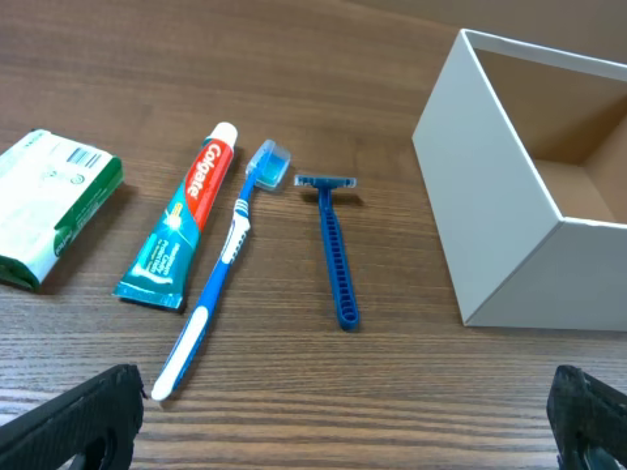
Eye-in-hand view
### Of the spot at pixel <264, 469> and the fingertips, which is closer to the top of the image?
The fingertips

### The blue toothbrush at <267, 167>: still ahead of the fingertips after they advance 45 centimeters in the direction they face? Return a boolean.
False

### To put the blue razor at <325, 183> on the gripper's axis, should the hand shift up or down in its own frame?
down

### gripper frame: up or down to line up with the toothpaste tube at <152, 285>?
down

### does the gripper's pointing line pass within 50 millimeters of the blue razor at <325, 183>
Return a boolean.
True

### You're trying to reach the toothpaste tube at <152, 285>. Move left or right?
left

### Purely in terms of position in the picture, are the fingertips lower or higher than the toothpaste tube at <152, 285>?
Lower

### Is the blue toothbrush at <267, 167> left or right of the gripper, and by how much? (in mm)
57 to the left

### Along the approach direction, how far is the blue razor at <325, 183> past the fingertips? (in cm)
21.1

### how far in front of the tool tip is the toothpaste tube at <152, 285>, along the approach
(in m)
0.117

